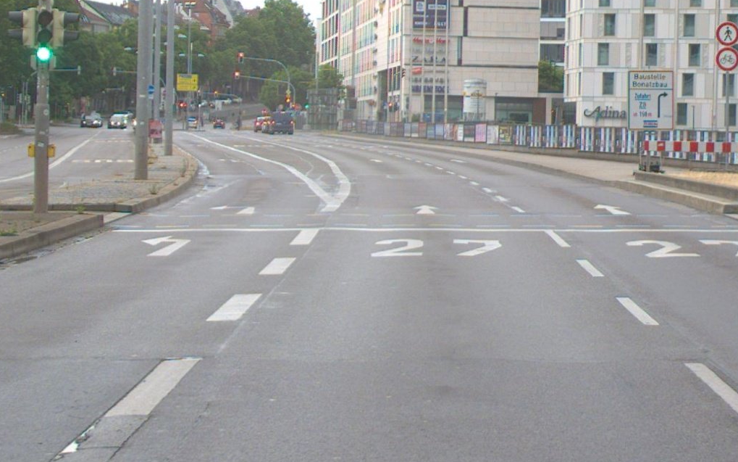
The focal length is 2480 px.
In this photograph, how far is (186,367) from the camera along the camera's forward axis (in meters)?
16.2

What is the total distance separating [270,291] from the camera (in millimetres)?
22839

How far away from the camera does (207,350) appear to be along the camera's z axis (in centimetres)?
1722

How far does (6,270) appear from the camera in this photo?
26451 mm

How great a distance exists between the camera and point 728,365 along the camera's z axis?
16.2 m

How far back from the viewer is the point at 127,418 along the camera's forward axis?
1336 centimetres

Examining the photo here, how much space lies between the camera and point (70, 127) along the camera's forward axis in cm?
3924

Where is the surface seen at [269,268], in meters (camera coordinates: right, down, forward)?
(-1.06, 0.40, 26.65)

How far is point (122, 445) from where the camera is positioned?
1228 centimetres

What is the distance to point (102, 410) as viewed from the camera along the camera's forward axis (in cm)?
1400
